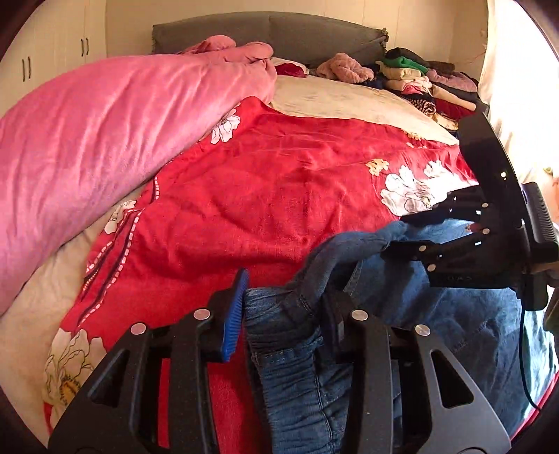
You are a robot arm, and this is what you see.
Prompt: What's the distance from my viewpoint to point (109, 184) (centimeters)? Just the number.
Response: 20.9

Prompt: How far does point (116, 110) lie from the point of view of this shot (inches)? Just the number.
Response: 7.5

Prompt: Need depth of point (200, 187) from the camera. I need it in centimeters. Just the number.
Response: 23.1

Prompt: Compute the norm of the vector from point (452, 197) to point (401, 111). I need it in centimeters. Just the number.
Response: 90.9

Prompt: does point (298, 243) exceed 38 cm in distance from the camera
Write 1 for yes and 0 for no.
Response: 0

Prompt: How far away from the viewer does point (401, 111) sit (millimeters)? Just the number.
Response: 815

